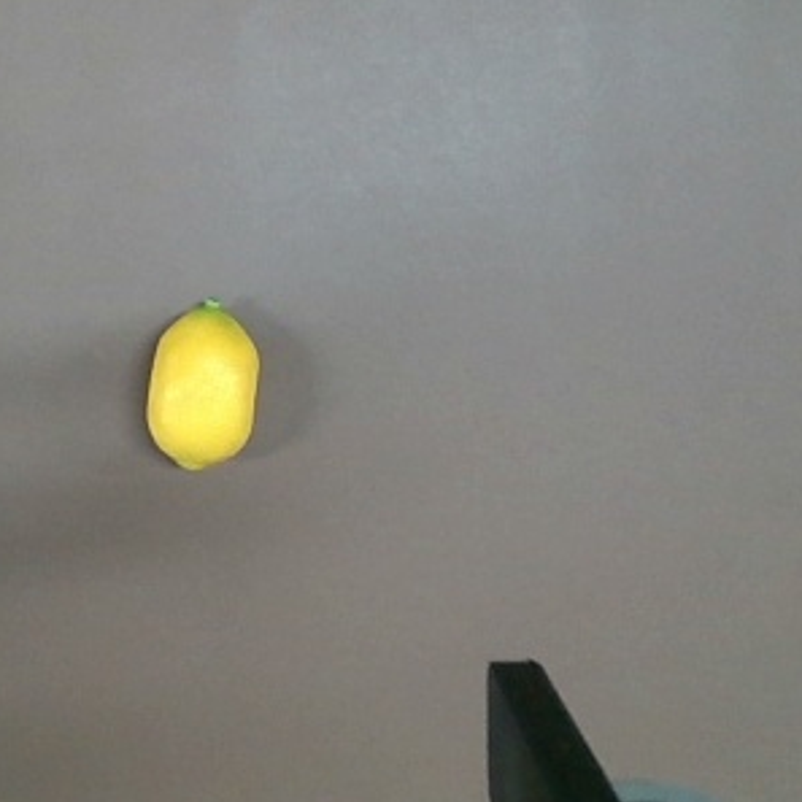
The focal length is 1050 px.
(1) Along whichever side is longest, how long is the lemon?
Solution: approximately 89mm
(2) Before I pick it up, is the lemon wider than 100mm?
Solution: no
